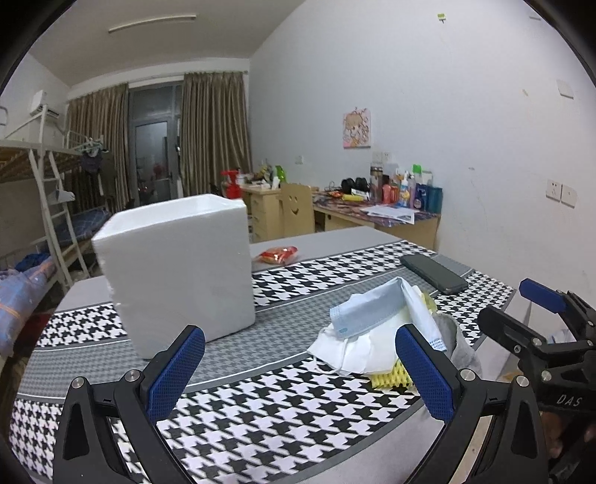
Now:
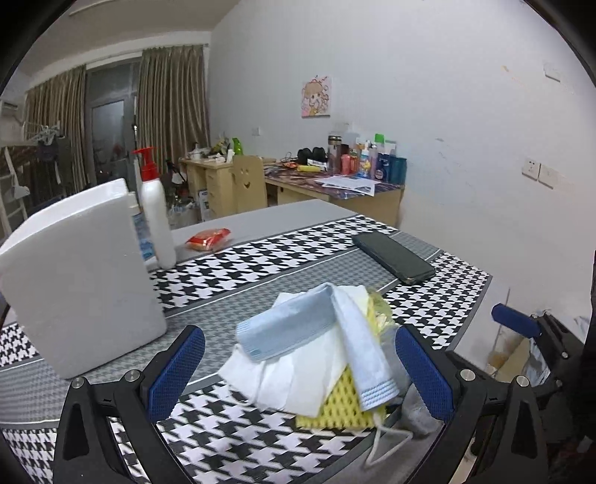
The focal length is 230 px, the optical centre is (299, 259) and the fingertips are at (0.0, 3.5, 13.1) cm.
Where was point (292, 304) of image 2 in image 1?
[374, 292]
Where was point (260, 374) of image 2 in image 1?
[343, 349]
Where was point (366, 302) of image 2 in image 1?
[421, 295]
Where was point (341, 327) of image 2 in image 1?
[410, 305]
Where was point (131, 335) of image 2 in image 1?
[225, 322]
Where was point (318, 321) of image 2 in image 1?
[391, 306]
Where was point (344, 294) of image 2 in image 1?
[409, 286]
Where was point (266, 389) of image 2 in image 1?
[349, 360]
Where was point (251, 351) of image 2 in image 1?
[340, 329]
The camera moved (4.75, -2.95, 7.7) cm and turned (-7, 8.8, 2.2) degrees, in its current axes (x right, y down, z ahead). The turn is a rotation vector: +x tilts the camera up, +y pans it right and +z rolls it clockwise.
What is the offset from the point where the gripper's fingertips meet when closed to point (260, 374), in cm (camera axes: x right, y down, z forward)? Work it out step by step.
In image 1: (343, 349)
Lens distortion: too large to triangulate
Estimated depth ≈ 17.4 cm
Right of the camera ≈ -3.3 cm
Down from the camera ≈ 9.6 cm
Offset = (right, down, depth) - fingertips = (-3.3, 9.6, 17.4) - (0.0, 3.5, 13.1) = (-3.3, 6.1, 4.3) cm
Between the fingers? no
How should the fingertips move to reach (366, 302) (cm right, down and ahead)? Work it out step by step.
In image 1: (421, 295)
Lens distortion: too large to triangulate
Estimated depth ≈ 19.0 cm
Right of the camera ≈ 5.8 cm
Down from the camera ≈ 3.7 cm
Offset = (right, down, depth) - fingertips = (5.8, 3.7, 19.0) - (0.0, 3.5, 13.1) = (5.8, 0.2, 5.9) cm
Between the fingers? no
